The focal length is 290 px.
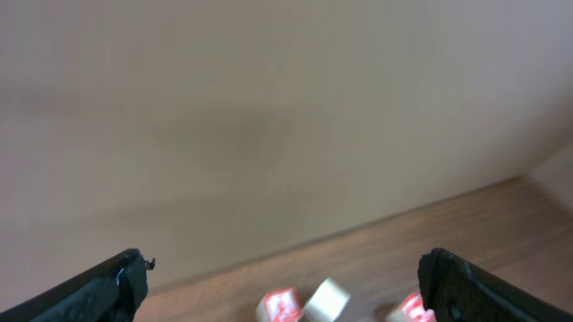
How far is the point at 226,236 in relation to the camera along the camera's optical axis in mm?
272

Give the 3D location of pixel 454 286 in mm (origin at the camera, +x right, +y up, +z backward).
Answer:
(47, -35, -81)

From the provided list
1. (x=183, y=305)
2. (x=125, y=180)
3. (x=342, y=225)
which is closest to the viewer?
(x=125, y=180)

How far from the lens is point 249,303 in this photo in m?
0.304

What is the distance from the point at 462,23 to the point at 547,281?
19.40 inches

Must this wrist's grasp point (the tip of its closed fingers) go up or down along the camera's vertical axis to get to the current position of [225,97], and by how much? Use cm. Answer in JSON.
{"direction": "up", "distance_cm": 6.8}

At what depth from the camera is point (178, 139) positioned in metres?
0.164

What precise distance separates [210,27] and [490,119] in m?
0.356

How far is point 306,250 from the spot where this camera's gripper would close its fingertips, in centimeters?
28.8

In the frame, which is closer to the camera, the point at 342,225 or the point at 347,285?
the point at 347,285

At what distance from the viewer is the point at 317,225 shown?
1.157ft

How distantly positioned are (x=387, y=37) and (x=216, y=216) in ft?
0.598

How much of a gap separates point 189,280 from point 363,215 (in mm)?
236

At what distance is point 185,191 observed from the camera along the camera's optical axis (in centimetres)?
20.0

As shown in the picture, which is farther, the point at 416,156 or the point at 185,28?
the point at 416,156

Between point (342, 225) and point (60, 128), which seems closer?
point (60, 128)

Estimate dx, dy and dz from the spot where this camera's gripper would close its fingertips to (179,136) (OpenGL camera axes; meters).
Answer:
(-0.059, 0.048, -0.067)

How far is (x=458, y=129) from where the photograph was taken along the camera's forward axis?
328mm

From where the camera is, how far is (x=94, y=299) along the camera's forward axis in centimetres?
7.2

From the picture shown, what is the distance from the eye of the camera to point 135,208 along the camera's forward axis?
7.47 inches

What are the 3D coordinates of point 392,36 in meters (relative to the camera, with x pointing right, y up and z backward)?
(0.065, 0.077, -0.178)

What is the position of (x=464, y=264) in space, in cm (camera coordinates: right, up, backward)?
(4.8, -2.8, -7.9)

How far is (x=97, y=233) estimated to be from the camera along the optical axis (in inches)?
7.51

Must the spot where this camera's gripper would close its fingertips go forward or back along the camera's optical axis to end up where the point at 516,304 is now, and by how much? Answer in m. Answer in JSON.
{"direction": "back", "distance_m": 0.035}

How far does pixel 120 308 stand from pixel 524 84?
0.408m

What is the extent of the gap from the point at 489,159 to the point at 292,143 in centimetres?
42.6

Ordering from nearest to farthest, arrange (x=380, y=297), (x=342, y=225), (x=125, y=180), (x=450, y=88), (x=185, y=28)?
1. (x=185, y=28)
2. (x=125, y=180)
3. (x=450, y=88)
4. (x=380, y=297)
5. (x=342, y=225)
